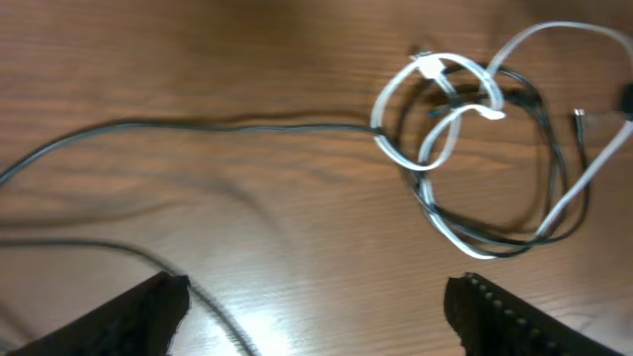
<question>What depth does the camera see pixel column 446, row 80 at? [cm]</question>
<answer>28.6 centimetres</answer>
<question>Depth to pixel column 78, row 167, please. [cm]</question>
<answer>21.0 centimetres</answer>
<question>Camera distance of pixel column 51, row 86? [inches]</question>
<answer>8.0 inches</answer>
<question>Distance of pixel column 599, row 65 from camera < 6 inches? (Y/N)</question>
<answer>N</answer>
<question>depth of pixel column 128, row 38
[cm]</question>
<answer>21.4 centimetres</answer>
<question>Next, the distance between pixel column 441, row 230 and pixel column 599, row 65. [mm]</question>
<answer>261 millimetres</answer>
